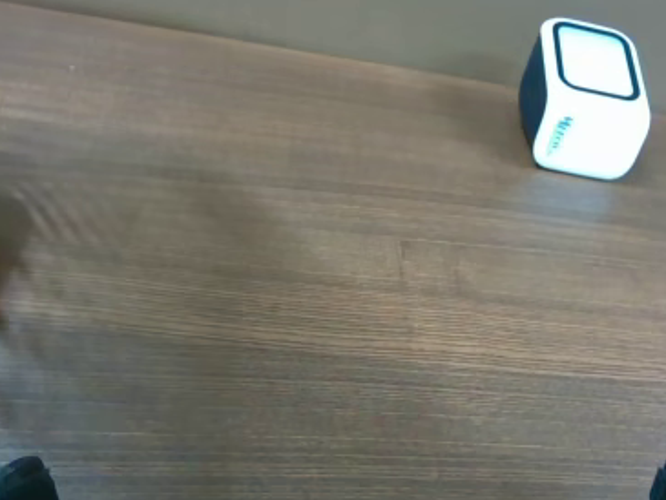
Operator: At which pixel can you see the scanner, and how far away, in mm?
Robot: column 590, row 99, 466 millimeters
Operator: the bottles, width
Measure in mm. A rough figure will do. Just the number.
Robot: can't see any bottles
